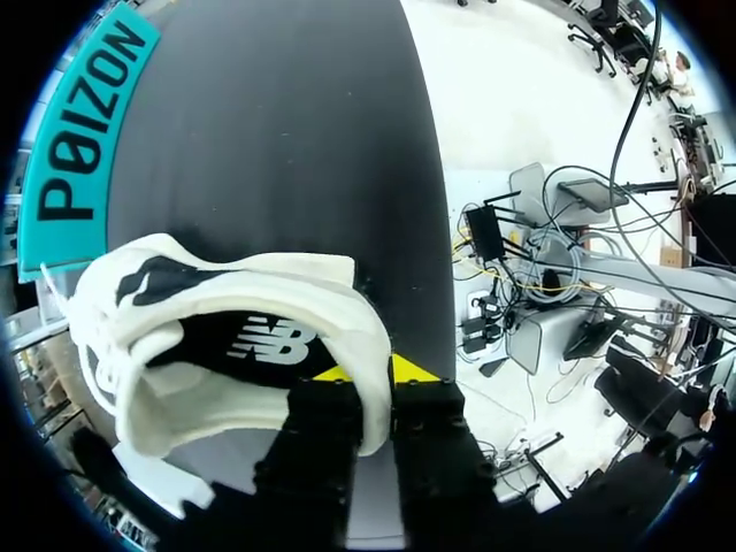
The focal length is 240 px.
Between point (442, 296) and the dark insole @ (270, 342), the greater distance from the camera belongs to point (442, 296).
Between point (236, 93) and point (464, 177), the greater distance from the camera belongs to point (464, 177).
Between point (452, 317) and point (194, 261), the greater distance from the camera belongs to point (452, 317).
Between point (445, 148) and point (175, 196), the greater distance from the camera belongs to point (445, 148).
